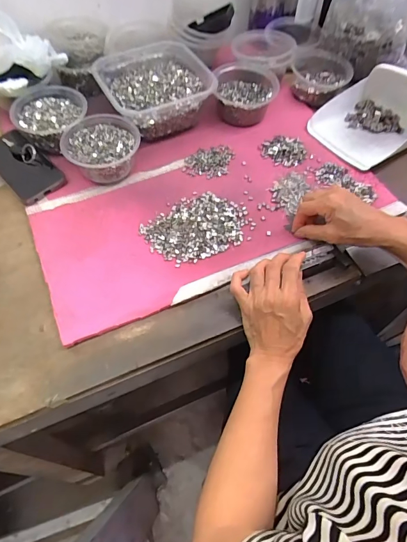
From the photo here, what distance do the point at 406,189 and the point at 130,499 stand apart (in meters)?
0.796

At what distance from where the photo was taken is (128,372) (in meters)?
0.450

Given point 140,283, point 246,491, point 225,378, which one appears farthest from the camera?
point 225,378

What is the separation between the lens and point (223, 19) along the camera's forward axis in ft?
2.194

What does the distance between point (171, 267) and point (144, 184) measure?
15.9cm

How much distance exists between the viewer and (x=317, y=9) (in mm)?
789

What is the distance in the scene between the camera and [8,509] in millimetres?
948

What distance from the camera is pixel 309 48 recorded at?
70.9 centimetres

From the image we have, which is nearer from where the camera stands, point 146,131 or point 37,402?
point 37,402

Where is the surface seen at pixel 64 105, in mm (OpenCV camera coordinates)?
(-227, -271, 614)

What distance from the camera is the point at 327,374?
1.901 feet

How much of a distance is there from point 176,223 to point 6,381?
29.3cm

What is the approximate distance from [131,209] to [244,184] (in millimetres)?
179

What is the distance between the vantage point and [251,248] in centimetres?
52.7

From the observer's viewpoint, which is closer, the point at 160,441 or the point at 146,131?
the point at 146,131

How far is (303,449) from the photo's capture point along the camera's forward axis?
1.756 feet

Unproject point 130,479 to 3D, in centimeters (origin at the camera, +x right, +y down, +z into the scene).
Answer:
(-18.9, 53.8, 97.2)

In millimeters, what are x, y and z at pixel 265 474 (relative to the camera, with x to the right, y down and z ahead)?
(62, 205, 379)

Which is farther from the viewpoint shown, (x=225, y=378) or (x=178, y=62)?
(x=225, y=378)

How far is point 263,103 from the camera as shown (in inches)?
24.69

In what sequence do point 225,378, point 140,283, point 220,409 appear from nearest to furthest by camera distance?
point 140,283
point 225,378
point 220,409

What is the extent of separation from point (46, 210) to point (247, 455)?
1.427ft

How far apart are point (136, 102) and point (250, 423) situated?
0.517 metres
